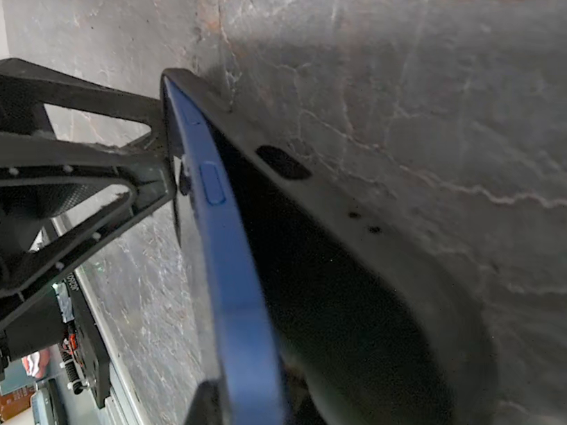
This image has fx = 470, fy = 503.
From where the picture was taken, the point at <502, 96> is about 0.087m away.
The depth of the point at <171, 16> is 0.180m.
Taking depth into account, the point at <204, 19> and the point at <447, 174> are 0.105m apart.
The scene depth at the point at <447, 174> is 0.100m.
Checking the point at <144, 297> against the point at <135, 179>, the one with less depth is the point at <135, 179>.
